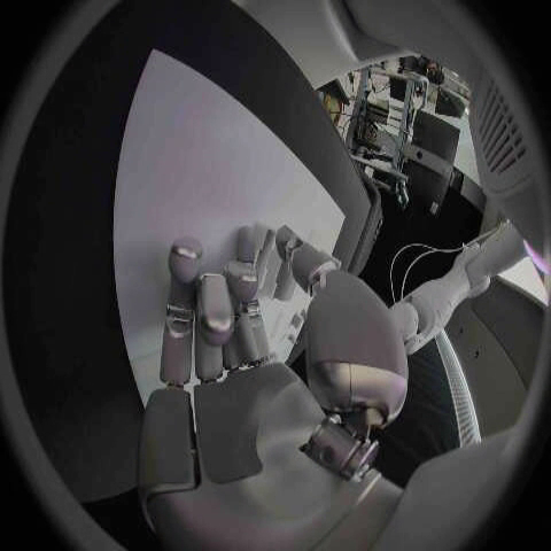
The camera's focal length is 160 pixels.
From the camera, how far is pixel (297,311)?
About 0.328 m.
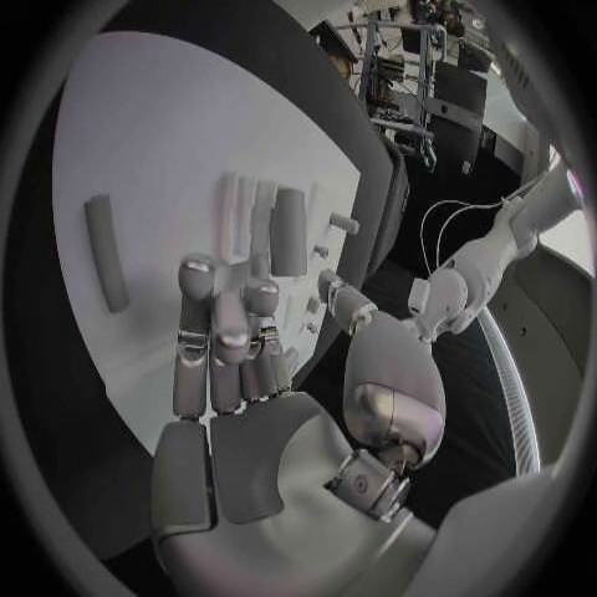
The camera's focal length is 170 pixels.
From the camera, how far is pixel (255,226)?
About 0.141 m.
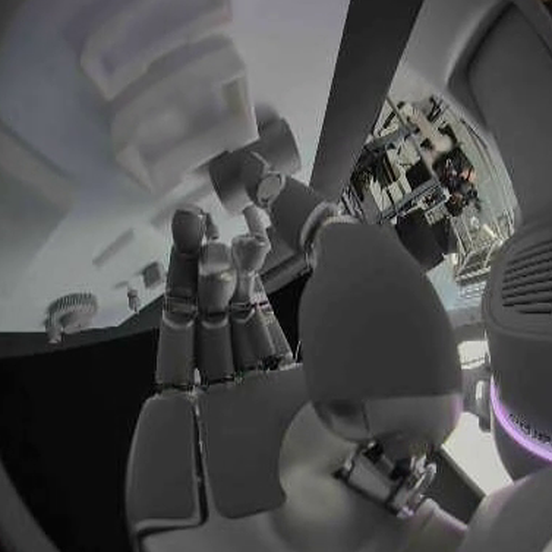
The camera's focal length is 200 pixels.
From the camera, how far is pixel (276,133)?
About 0.110 m.
